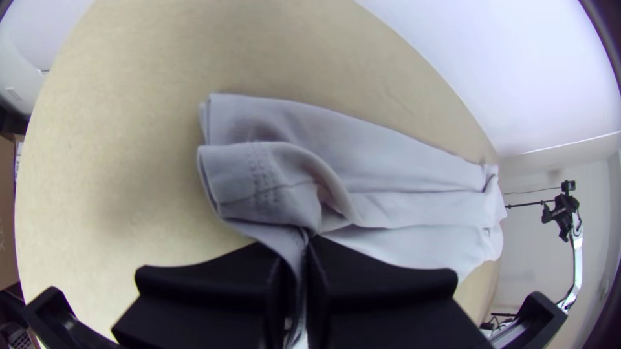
Prompt: The surface at (462, 152) vs the surface at (335, 137): is the first one nearer the camera?
Response: No

Prompt: How far apart are the surface at (110, 200) and the surface at (186, 156) in real space, point to point? Reply in plain English.
Response: I'd say 4.7 cm.

Prompt: Of the two, the surface at (223, 68) and the surface at (110, 200), which is closest to the camera? Reply in plain English.
Response: The nearer one is the surface at (110, 200).

Prompt: what is distance of the surface at (341, 16) to the camera
Reply in plain English.
Response: It's 18.6 cm away.

Prompt: Is the surface at (186, 156) at less than 5.6 cm from the camera?
Response: No

